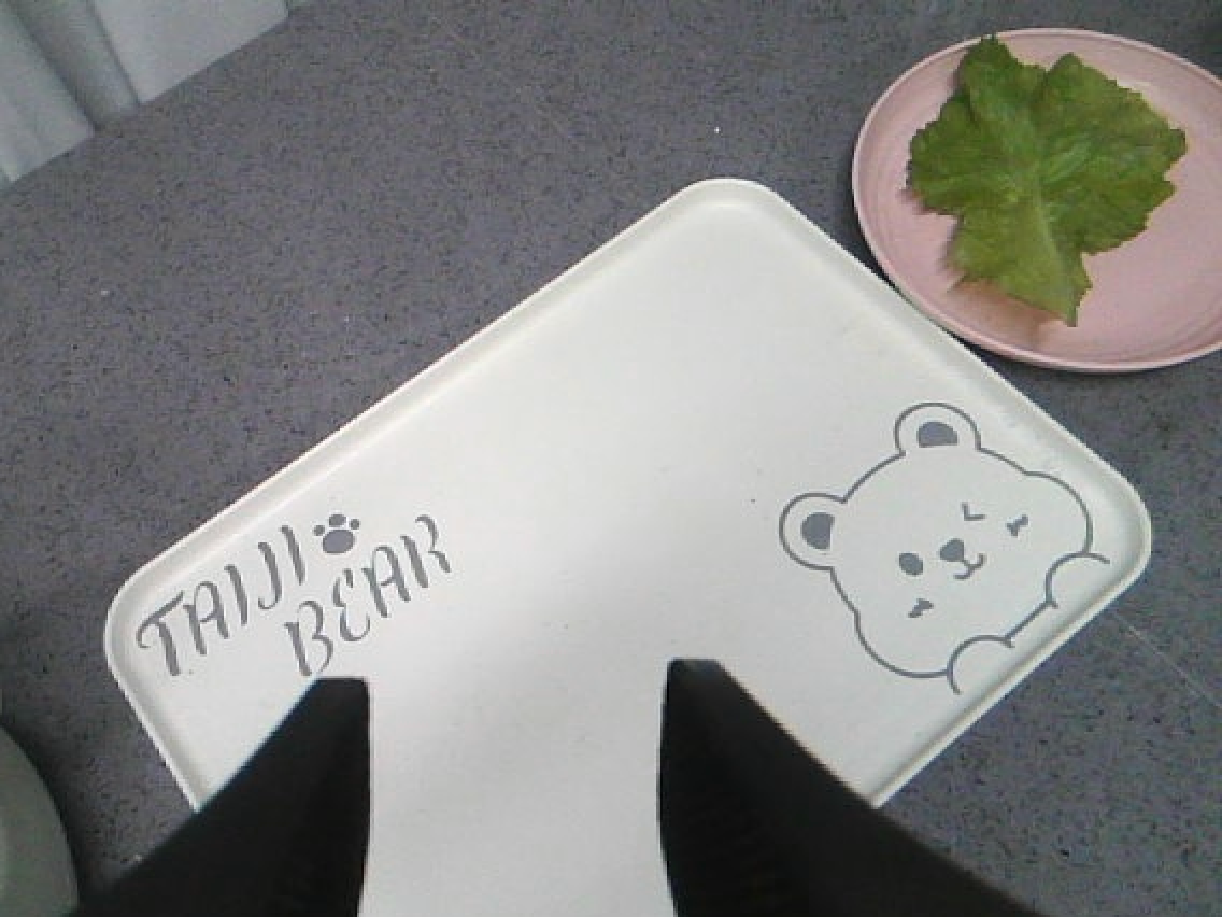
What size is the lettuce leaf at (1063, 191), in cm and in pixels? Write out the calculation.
True size: about 10.6 cm
Edge pixels: (941, 114), (1132, 235)
Size in the image = sqrt((1132 - 941)^2 + (235 - 114)^2) = 226 px
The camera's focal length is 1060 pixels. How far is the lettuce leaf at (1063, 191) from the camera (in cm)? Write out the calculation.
Distance = focal length * true size / size in the image = 1060 * 10.6 / 226 = 49.7 cm
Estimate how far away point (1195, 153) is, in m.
0.523
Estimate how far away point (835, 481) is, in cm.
46.4
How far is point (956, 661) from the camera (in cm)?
42.3
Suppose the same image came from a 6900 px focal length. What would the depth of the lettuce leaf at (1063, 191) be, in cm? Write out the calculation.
Distance = focal length * true size / size in the image = 6900 * 10.6 / 226 = 323.6 cm
